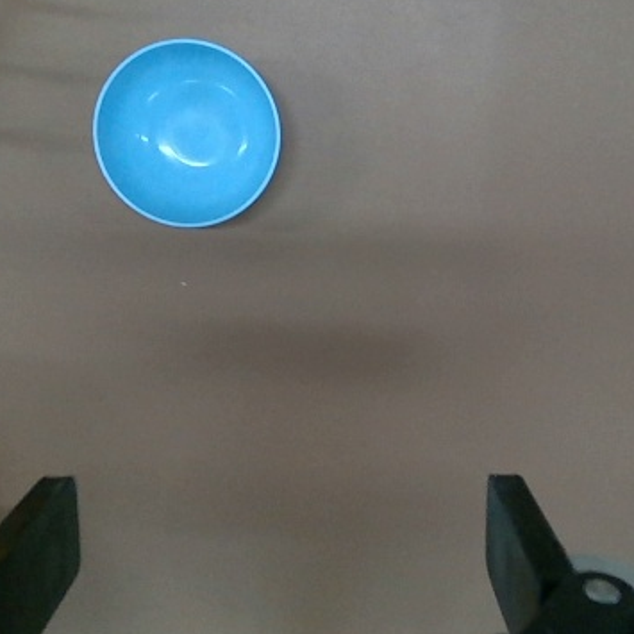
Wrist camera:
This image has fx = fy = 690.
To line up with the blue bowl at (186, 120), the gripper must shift left.
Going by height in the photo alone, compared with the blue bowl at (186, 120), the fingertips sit lower.
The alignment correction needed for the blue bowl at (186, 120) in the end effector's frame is 10.0 cm left and 11.2 cm up.
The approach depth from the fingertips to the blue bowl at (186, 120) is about 37.8 cm.
